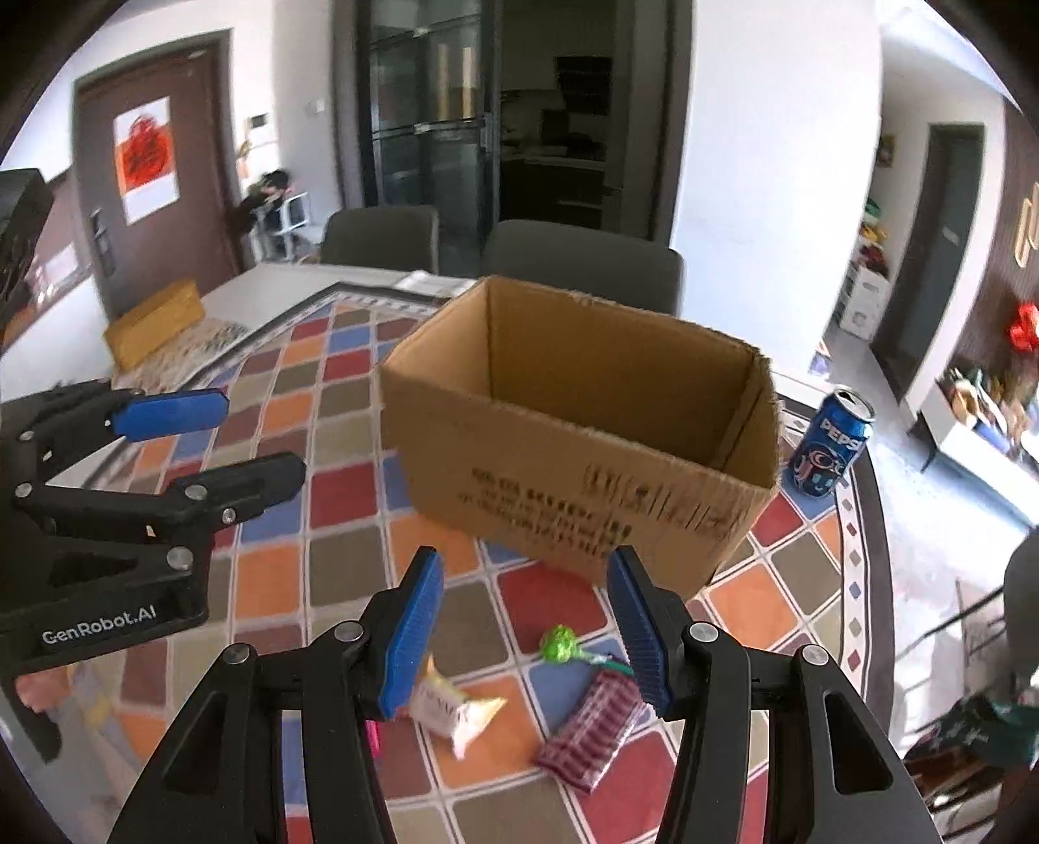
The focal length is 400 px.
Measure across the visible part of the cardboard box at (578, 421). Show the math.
Physical span: about 19.6 cm
Opposite edges: (542, 558), (611, 302)
Span in pixels = sqrt((611 - 542)^2 + (558 - 302)^2) = 265 px
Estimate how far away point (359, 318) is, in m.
0.591
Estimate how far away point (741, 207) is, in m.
0.935
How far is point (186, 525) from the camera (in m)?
0.077
